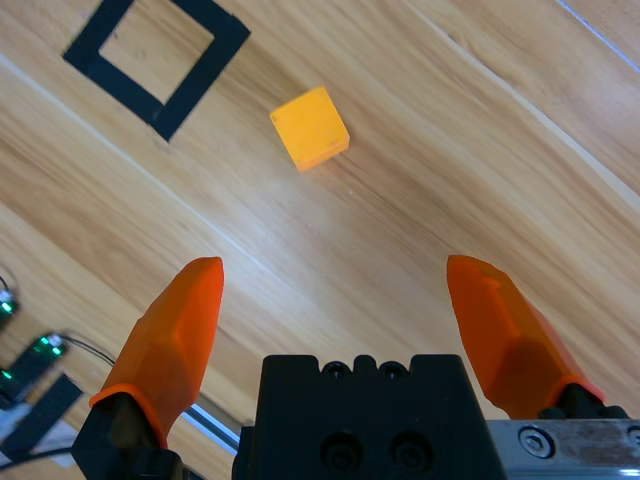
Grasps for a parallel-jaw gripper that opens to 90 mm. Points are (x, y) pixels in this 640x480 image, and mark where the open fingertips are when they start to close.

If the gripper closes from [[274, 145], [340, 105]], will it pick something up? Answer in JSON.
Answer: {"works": true}

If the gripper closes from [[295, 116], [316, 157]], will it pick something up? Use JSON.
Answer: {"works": false, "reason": "too_narrow"}

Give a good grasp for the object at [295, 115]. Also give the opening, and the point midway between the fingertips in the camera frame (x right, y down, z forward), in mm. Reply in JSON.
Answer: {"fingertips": [[273, 153], [350, 115]], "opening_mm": 62, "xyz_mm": [-6, -82, 283]}

